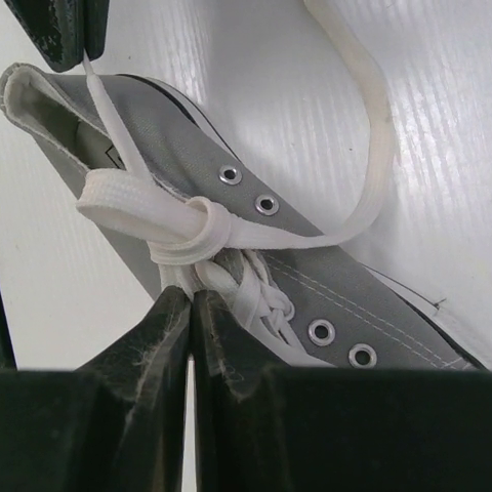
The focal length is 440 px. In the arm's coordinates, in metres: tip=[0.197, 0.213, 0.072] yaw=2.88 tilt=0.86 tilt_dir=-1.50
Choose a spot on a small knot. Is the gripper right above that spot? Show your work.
Small knot: at (185, 253)
Where the gripper would land: (241, 274)
Offset right in the picture: about 0.007 m (as if seen from straight overhead; perspective puts the point's pixel left of the landing spot)
Offset up in the picture: about 0.017 m
Picture right, in the arm's axes = (cos(yaw), sin(yaw)) = (cos(2.88), sin(2.88)) = (-0.966, 0.259)
Picture up, in the arm's axes = (-sin(yaw), cos(yaw)) = (-0.259, -0.966)
Move = offset right * picture right + offset up * picture up = 0.007 * (-0.966, 0.259) + 0.017 * (-0.259, -0.966) = (-0.011, -0.015) m
Target = tip + move = (0.197, 0.213) + (-0.011, -0.015) = (0.186, 0.198) m
Distance to move = sqrt((-0.011)^2 + (-0.015)^2) = 0.019 m
Lined up (within 0.02 m)? 0.019 < 0.02, so yes
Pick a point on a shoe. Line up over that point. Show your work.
Shoe: at (167, 154)
Where the gripper would land: (241, 274)
Offset right in the picture: about -0.015 m
Offset up in the picture: about 0.051 m
Picture right, in the arm's axes = (cos(yaw), sin(yaw)) = (cos(2.88), sin(2.88)) = (-0.966, 0.259)
Picture up, in the arm's axes = (-sin(yaw), cos(yaw)) = (-0.259, -0.966)
Move = offset right * picture right + offset up * picture up = -0.015 * (-0.966, 0.259) + 0.051 * (-0.259, -0.966) = (0.001, -0.053) m
Target = tip + move = (0.197, 0.213) + (0.001, -0.053) = (0.198, 0.160) m
Distance to move = sqrt(0.001^2 + (-0.053)^2) = 0.053 m
Lined up before the move (within 0.02 m)? 0.053 >= 0.02, so no
